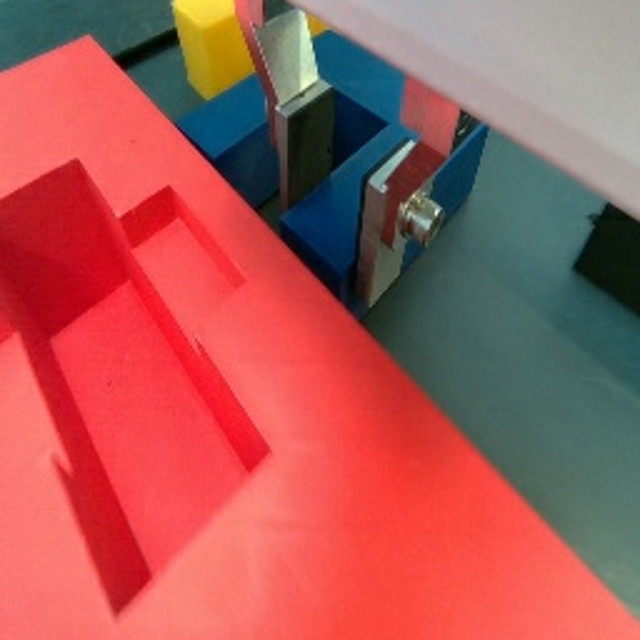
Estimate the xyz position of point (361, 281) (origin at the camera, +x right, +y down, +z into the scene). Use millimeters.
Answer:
(18, -12, 147)

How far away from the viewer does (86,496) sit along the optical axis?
0.290 feet

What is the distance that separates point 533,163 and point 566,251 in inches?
1.96

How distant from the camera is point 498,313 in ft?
0.527

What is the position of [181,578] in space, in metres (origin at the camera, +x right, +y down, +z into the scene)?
(-0.023, 0.033, 0.067)

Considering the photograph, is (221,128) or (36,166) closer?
(36,166)

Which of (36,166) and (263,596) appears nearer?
(263,596)

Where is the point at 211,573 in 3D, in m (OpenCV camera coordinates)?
(-0.018, 0.033, 0.068)

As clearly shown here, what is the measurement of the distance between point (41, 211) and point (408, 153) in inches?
4.71

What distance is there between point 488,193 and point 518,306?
55 mm

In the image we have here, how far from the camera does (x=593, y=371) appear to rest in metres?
0.147

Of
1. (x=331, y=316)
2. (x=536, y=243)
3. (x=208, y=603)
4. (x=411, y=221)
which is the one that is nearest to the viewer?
(x=208, y=603)

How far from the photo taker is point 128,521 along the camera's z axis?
119mm

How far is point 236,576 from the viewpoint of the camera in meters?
0.068

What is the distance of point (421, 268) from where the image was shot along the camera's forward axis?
173mm

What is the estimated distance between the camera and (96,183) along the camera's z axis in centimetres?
12.0

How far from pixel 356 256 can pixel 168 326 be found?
7.0 cm

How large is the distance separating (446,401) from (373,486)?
7.8cm

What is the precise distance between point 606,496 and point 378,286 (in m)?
0.090

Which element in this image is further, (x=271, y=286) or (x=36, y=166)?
(x=36, y=166)

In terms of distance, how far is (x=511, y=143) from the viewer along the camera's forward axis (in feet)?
0.709

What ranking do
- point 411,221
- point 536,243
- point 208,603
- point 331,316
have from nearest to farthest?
point 208,603 → point 331,316 → point 411,221 → point 536,243

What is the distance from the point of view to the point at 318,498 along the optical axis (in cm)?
7.3
